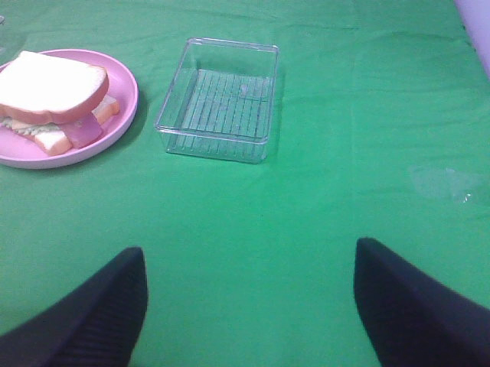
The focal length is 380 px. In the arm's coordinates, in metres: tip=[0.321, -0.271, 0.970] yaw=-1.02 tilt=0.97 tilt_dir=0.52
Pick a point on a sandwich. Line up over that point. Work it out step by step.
Sandwich: at (53, 95)
Going straight down, the gripper lands: below the image
Offset right in the image ≈ -0.203 m
Offset up in the image ≈ 0.282 m
Image right, in the arm's axes = (cos(yaw), sin(yaw)) = (cos(-1.02), sin(-1.02)) = (0.523, -0.852)
Image up, in the arm's axes = (-sin(yaw), cos(yaw)) = (0.852, 0.523)
Move = offset right × image right + offset up × image up = -0.203 × (0.523, -0.852) + 0.282 × (0.852, 0.523) = (0.134, 0.320) m
Goal = tip + move = (0.321, -0.271) + (0.134, 0.320) = (0.455, 0.049) m
Distance to move = √(0.134² + 0.320²) = 0.347 m
Lined up before the move (within 0.02 m)? 0.347 ≥ 0.02, so no
